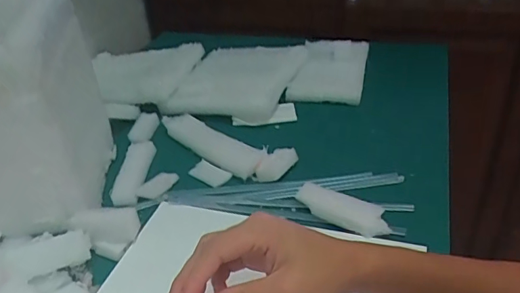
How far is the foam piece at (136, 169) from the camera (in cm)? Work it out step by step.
Endpoints: (145, 141), (119, 206)
Physical size ≈ 9.1 cm
Apparent size = sqrt((145 - 119)^2 + (206 - 141)^2) = 70 px
Focal length ≈ 470 px
Depth = focal length * physical size / apparent size = 470 * 9.1 / 70 = 61.1 cm
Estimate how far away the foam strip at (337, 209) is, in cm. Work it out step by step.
Endpoints: (296, 193), (391, 230)
Physical size ≈ 11.1 cm
Apparent size = sqrt((391 - 296)^2 + (230 - 193)^2) = 102 px
Depth = focal length * physical size / apparent size = 470 * 11.1 / 102 = 51.1 cm
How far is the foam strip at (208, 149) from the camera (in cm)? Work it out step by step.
Endpoints: (162, 119), (256, 167)
Physical size ≈ 14.4 cm
Apparent size = sqrt((256 - 162)^2 + (167 - 119)^2) = 106 px
Depth = focal length * physical size / apparent size = 470 * 14.4 / 106 = 63.8 cm
